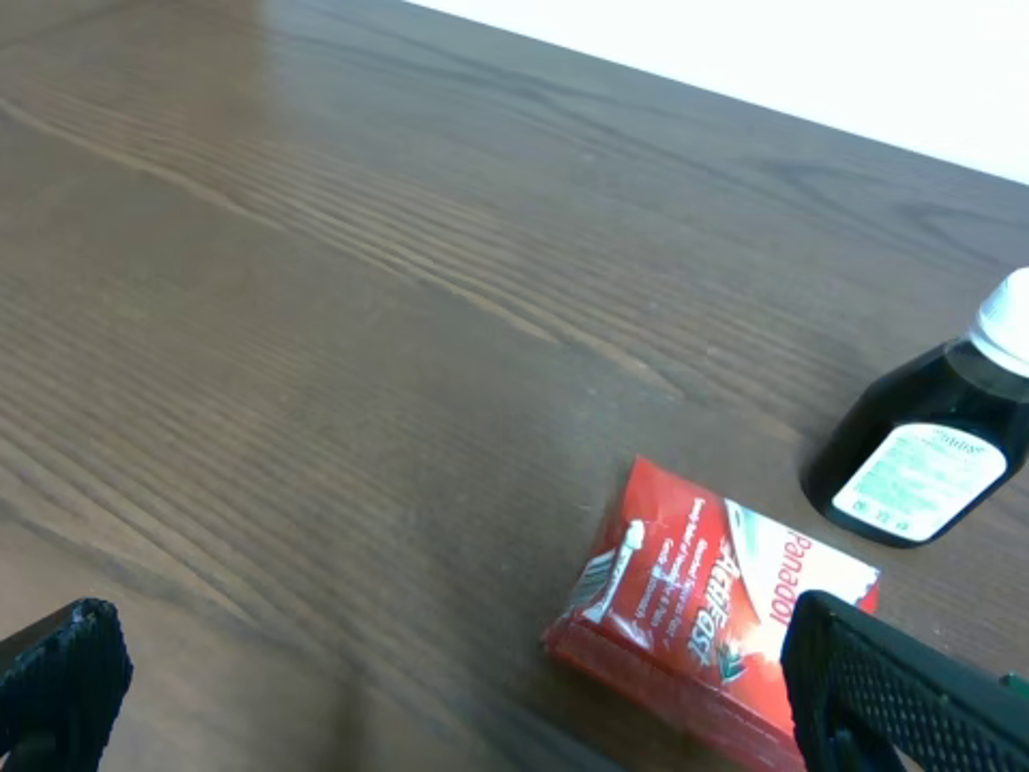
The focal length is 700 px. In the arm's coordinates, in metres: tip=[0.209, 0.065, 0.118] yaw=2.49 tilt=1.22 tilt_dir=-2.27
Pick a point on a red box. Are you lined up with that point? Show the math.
Red box: at (697, 575)
Where the gripper would land if it went straight down: below the image
Error right in the image ≈ 0.093 m
Error up in the image ≈ 0.066 m
Image right, in the arm's axes = (cos(yaw), sin(yaw)) = (cos(2.49), sin(2.49)) = (-0.795, 0.606)
Image up, in the arm's axes = (-sin(yaw), cos(yaw)) = (-0.606, -0.795)
Move = error right × image right + error up × image up = 0.093 × (-0.795, 0.606) + 0.066 × (-0.606, -0.795) = (-0.114, 0.004) m
Target = tip + move = (0.209, 0.065) + (-0.114, 0.004) = (0.095, 0.069) m
Distance to move = √((-0.114)² + 0.004²) = 0.114 m
Lined up (within 0.02 m)? 0.114 ≥ 0.02, so no
